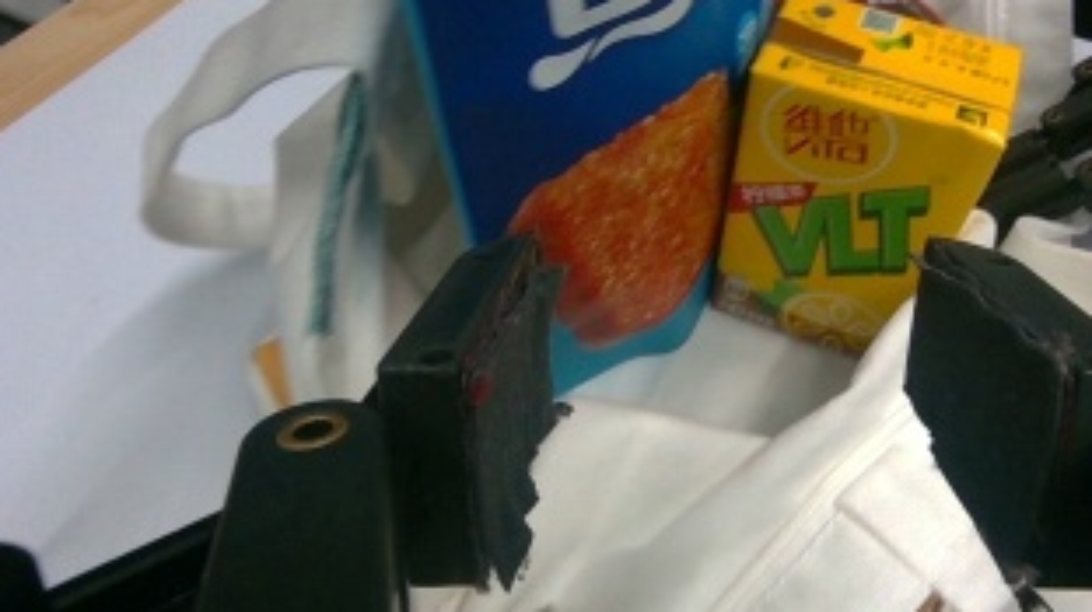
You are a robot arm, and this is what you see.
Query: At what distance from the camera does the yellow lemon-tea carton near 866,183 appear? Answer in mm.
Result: around 201 mm
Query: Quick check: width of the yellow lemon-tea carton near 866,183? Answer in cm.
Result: around 6 cm
